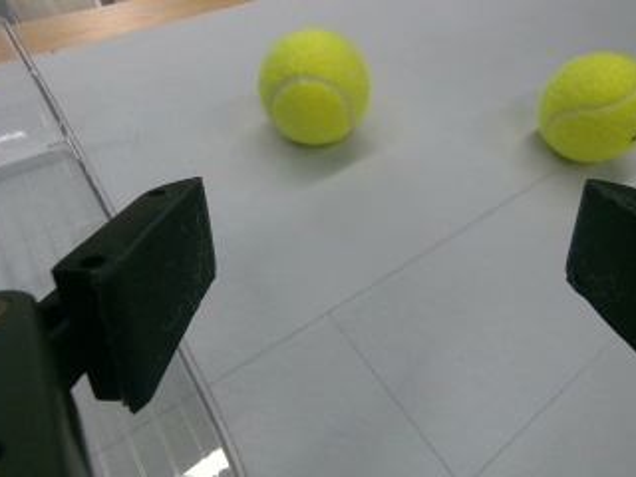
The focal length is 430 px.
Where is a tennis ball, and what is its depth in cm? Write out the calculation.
Pixel: (599, 98)
Endpoints: (598, 52), (598, 159)
Span in the image = 159 - 52 = 107 px
Physical span ~ 6.2 cm
Distance from the camera = focal length * physical span / span in the image = 430 * 6.2 / 107 = 24.9 cm
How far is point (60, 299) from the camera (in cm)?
6.6
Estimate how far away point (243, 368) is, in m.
0.185
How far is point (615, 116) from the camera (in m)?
0.241
